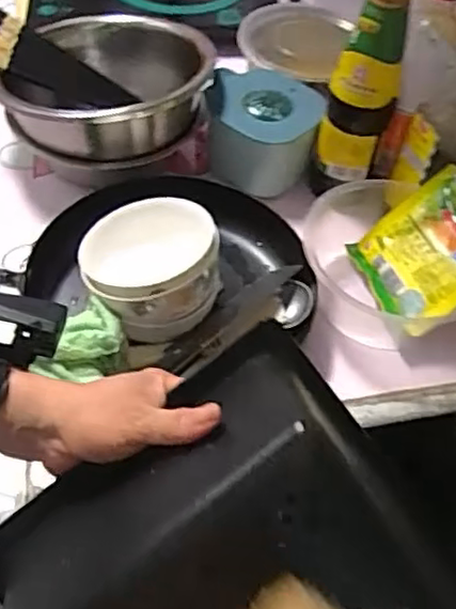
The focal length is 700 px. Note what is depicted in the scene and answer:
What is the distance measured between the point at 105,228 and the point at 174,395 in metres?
0.232

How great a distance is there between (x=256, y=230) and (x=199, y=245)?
8.9 centimetres

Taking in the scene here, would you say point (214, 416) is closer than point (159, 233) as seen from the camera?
Yes

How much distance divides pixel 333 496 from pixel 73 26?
0.595 m

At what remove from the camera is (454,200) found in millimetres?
634

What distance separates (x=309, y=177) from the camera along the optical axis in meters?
0.761

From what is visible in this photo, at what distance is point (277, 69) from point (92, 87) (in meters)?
0.210

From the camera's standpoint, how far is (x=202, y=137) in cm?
81.2

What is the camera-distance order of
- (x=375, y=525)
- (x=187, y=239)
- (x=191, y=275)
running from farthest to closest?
(x=187, y=239), (x=191, y=275), (x=375, y=525)

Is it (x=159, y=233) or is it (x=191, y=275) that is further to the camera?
(x=159, y=233)

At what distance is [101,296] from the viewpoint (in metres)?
0.553

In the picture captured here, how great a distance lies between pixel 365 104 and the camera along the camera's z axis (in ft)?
2.100

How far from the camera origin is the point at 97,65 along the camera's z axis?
77.1cm

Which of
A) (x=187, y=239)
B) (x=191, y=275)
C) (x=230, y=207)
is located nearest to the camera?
(x=191, y=275)

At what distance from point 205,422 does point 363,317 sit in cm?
28.7

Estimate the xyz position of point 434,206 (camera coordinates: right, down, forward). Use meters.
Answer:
(0.191, -0.092, 0.645)

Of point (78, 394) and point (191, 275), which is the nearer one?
point (78, 394)

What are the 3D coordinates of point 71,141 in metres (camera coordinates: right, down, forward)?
(-0.151, -0.156, 0.651)

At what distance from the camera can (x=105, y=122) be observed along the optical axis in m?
0.622

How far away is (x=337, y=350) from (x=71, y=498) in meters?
0.304

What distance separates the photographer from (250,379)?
1.451 ft

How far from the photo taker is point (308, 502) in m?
0.393

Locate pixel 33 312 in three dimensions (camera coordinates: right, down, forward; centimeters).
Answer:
(-12.3, 0.4, 44.2)
